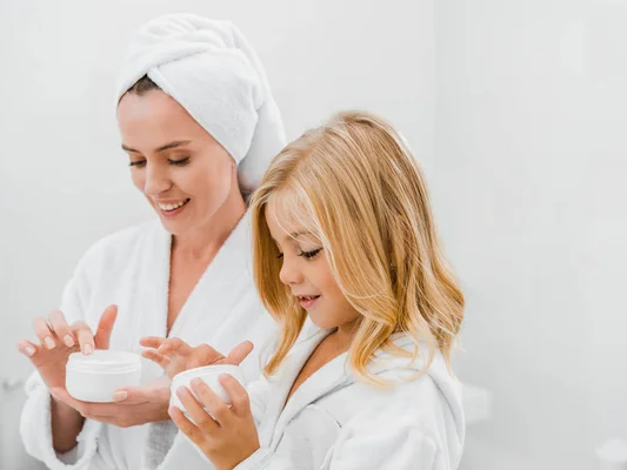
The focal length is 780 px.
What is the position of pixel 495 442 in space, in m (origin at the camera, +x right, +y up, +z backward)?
(0.39, -0.44, -1.66)

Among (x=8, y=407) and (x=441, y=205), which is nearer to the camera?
(x=8, y=407)

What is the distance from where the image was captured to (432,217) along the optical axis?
3.50 ft

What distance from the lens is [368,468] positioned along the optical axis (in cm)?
93

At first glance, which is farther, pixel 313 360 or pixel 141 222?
pixel 141 222

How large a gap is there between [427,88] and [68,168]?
0.76 m

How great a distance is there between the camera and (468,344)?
173cm

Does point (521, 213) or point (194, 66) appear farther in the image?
point (521, 213)

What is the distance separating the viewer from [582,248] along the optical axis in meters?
1.48

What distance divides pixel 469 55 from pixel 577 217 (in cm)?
41

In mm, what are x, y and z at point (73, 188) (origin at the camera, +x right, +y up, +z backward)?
(-447, 86, -1442)

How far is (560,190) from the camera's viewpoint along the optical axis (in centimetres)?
151

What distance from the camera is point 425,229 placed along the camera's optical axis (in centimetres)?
106

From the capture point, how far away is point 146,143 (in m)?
1.26

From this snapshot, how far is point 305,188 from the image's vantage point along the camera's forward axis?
1.03 metres

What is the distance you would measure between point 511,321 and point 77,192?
2.98 feet

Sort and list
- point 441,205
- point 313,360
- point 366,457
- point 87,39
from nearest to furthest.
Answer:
point 366,457, point 313,360, point 87,39, point 441,205

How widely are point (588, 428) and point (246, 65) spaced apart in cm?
92

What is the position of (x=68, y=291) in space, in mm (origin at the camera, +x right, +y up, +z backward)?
(-449, -105, -1421)

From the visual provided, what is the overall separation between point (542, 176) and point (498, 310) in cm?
31

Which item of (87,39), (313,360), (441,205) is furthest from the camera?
(441,205)

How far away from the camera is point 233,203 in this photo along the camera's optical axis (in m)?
1.36

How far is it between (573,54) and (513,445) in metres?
0.80
